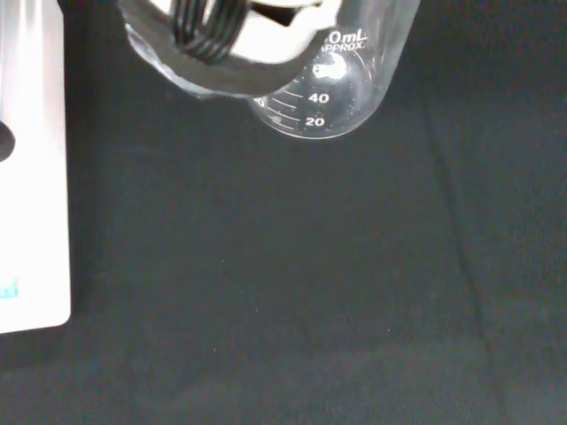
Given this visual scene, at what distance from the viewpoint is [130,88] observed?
0.389 meters

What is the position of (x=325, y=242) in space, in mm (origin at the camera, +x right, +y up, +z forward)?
(27, -20, 375)

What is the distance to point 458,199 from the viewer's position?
393 mm

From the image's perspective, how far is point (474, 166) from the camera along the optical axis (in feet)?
1.316

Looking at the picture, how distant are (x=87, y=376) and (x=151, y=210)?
11.2 centimetres

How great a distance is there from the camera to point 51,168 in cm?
33.3

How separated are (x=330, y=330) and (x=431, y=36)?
242 mm

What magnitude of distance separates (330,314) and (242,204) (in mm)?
97

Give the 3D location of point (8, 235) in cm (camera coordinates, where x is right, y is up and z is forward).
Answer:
(-15.9, -1.3, 31.4)

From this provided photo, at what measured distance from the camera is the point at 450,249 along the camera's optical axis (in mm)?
384

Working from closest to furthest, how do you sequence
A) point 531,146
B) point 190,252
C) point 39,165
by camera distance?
point 39,165 → point 190,252 → point 531,146

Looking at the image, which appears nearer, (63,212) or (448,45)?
(63,212)

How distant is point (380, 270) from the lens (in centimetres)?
37.5

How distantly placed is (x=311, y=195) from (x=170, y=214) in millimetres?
98

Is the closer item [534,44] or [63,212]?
[63,212]

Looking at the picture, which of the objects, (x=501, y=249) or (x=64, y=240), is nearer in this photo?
(x=64, y=240)

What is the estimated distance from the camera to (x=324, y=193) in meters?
0.383

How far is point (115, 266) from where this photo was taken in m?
0.355

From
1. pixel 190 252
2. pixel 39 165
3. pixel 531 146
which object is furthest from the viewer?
pixel 531 146

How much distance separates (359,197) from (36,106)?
21.7cm

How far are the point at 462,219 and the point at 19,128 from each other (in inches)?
11.63

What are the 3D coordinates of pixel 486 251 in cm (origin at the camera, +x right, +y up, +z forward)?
(14.2, -2.7, 38.6)

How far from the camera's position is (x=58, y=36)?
1.224ft
